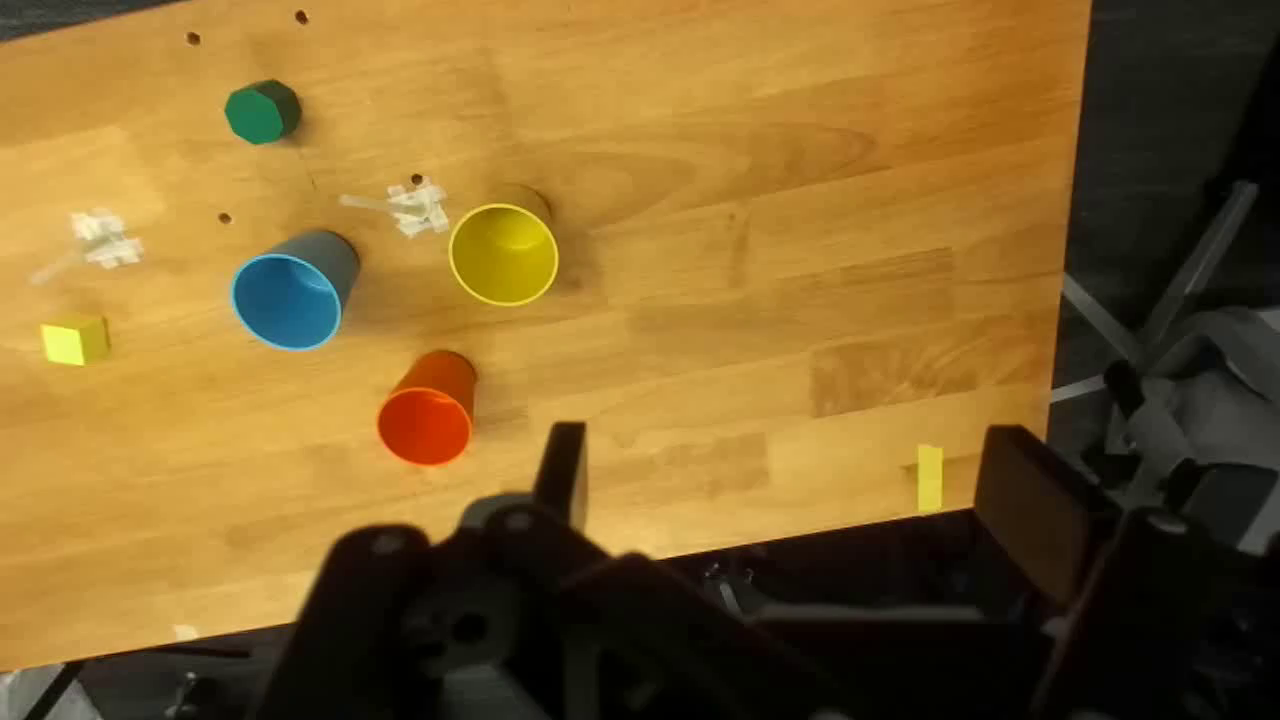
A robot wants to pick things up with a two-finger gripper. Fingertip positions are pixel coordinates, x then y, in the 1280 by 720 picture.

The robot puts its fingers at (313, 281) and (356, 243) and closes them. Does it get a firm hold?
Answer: Yes

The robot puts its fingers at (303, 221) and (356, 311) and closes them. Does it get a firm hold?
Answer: No

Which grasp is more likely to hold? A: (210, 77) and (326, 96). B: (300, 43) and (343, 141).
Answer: A

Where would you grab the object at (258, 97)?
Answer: [[244, 69], [295, 146]]

